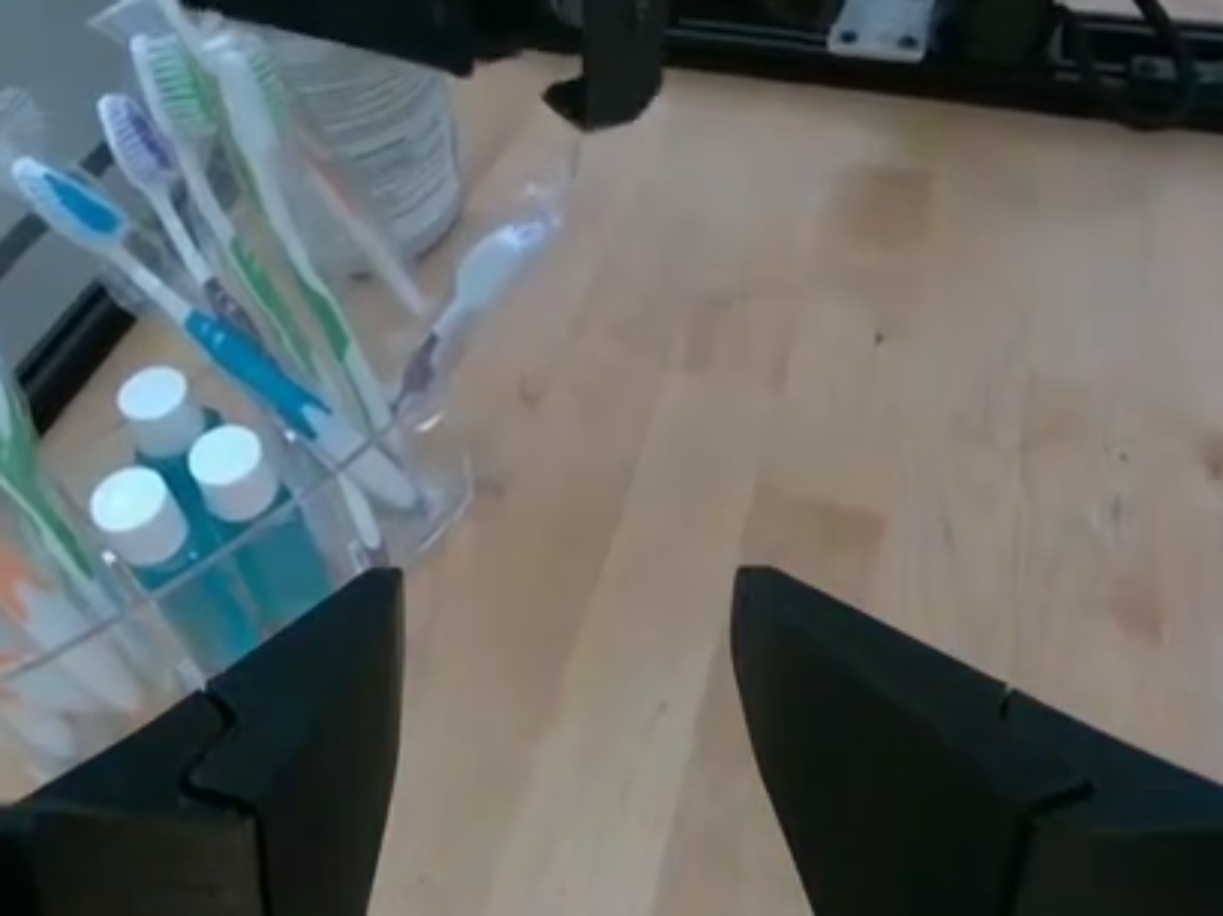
Operator: Estimate depth: the white cap at (229, 464). (Unit: centimeters)
Robot: 28.6
Operator: Hey, how wide's the white cap at (229, 464)? (Unit: centimeters)
Robot: 2.1
Operator: So how far away from us is the slim toothbrush at (67, 205) in this picture? (Unit: centimeters)
Robot: 26.9
Operator: How far is the slim toothbrush at (67, 205) from the white cap at (229, 464)? (Unit: centimeters)
Robot: 8.5
